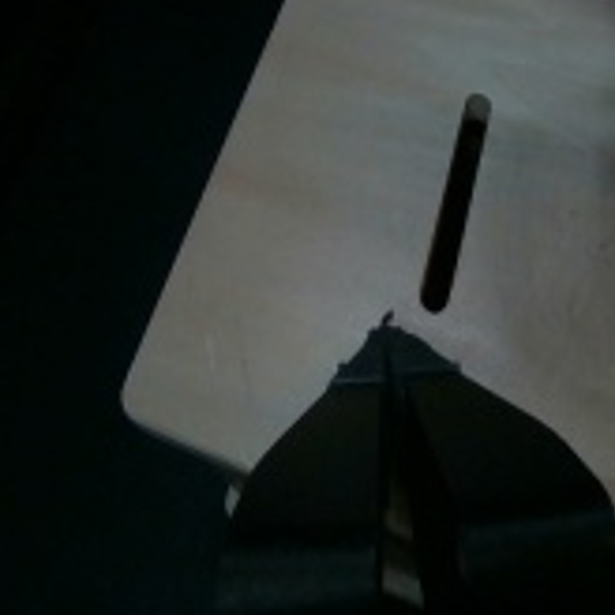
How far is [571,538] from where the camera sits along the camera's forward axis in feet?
0.231

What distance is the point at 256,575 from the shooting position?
0.240 feet

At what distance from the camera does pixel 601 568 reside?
6.9 centimetres

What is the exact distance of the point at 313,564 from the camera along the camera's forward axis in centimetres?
7.3

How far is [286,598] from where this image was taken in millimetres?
72

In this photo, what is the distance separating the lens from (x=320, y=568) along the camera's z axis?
7.3 cm

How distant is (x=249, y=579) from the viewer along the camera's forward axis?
7.3cm
